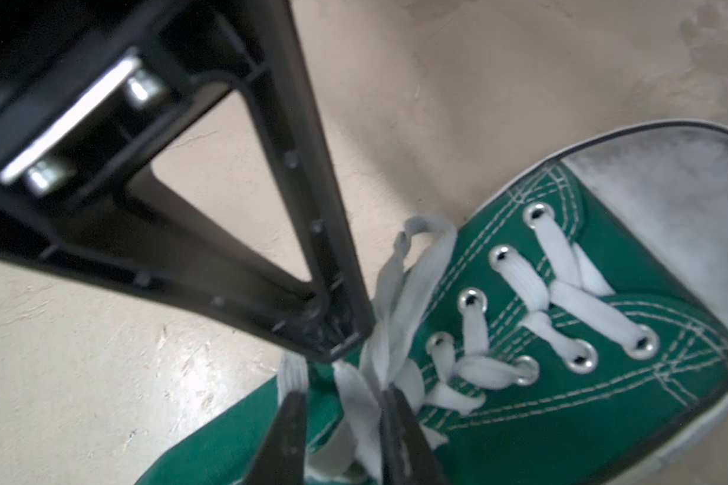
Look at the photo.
is the shoe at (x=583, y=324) left or right of the scuffed white toe cap at (x=697, y=191) in this picture?
left
Take the shoe as the reference point: in the frame, is the scuffed white toe cap at (x=697, y=191) up or down from it?
up
